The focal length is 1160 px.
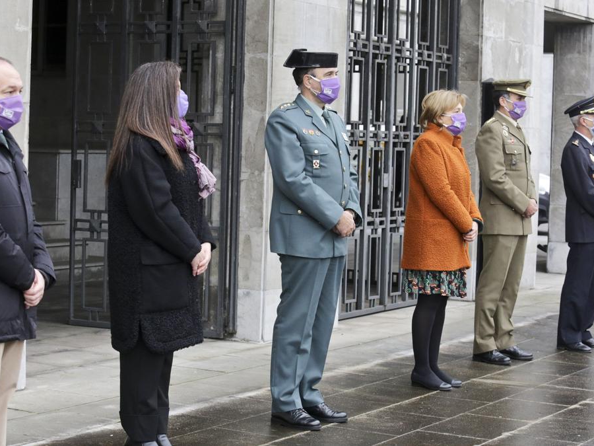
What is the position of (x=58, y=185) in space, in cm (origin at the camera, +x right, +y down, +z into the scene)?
(-298, -46, 1450)

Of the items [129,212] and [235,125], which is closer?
[129,212]

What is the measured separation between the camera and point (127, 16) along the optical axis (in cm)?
897

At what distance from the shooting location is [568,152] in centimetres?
866

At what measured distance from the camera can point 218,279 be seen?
8920 mm

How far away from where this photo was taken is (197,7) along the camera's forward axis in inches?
351

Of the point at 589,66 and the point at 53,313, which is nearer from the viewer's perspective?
the point at 53,313

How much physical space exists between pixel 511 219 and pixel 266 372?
2.01 meters

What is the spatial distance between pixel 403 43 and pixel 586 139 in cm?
272

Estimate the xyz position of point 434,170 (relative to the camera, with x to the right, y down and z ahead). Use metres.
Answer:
(0.85, -0.32, 7.11)

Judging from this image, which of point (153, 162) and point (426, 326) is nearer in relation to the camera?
point (153, 162)

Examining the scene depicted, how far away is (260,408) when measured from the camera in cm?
660

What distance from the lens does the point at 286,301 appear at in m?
6.21

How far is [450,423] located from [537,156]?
23.9ft

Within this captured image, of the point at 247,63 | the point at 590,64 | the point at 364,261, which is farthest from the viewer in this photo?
the point at 590,64

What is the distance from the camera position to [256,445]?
18.8 feet

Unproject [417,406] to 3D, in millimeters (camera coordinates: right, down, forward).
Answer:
(703, 1067, 6751)

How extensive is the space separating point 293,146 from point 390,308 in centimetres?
518

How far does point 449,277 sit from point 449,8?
5340mm

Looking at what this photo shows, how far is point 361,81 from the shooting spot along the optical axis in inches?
408

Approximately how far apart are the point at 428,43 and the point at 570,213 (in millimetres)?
3285

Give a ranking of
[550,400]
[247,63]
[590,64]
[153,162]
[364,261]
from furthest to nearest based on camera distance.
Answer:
1. [590,64]
2. [364,261]
3. [247,63]
4. [550,400]
5. [153,162]

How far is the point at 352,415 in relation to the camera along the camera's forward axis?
6.45m
